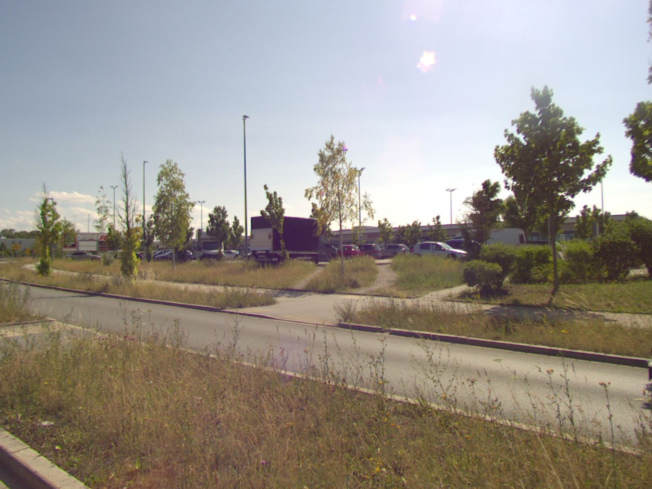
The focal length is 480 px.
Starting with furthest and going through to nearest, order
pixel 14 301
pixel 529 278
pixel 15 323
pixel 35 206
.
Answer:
1. pixel 35 206
2. pixel 529 278
3. pixel 14 301
4. pixel 15 323

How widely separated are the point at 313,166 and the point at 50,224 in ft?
54.2

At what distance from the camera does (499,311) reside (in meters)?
13.1

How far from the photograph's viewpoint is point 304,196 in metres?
21.9

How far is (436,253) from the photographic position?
34029mm

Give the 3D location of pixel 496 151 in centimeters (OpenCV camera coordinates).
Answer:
(554, -296, 1616)

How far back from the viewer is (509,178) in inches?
659

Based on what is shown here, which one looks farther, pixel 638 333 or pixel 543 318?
pixel 543 318

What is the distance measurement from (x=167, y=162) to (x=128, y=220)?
11822 millimetres

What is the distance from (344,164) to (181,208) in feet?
39.2

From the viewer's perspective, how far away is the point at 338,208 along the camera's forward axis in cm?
2122

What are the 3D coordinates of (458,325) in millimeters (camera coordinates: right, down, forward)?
(2822, 1705, 10589)

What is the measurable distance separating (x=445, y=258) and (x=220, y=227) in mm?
16498

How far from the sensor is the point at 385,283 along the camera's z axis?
23.0 m

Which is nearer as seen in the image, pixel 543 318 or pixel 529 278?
pixel 543 318

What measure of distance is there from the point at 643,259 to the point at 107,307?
1887 centimetres

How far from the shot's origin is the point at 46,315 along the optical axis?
37.1ft

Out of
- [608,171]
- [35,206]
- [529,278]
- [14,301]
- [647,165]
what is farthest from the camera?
[35,206]

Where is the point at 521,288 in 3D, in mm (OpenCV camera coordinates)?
(6718, 1493, 17150)

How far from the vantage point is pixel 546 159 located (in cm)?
1679

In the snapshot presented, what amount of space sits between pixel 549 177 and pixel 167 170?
22694 millimetres

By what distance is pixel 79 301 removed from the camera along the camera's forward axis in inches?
632

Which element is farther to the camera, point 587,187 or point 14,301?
point 587,187
